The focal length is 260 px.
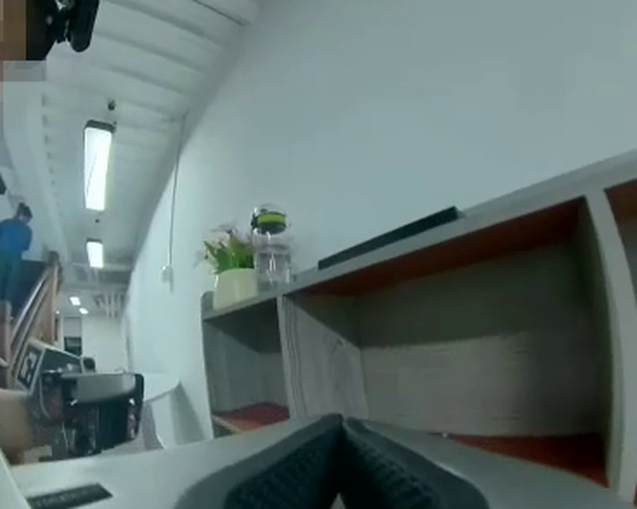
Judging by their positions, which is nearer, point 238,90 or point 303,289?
point 303,289

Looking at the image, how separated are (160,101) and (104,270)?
10.625 feet

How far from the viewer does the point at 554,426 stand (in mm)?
168

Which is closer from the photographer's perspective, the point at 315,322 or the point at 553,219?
the point at 553,219

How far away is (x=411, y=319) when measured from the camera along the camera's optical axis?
0.316 meters

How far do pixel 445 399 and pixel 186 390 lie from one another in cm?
122.4

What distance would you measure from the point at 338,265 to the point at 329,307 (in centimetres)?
12.2

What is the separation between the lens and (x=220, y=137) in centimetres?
100.2

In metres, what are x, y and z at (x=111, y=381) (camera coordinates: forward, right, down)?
(0.215, -0.216, 0.124)

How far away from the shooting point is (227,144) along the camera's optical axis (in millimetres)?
924

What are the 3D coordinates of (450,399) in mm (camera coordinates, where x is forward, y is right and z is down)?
(259, 156, 171)

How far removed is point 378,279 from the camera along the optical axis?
0.289 meters

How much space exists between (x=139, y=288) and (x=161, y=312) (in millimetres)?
1376

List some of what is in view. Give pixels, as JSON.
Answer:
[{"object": "thin dark strip", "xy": [385, 238]}]

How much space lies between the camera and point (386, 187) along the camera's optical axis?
0.380 metres

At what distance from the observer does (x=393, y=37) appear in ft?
1.327

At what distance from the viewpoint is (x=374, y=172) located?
40.1 cm

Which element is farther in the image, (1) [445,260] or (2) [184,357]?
(2) [184,357]
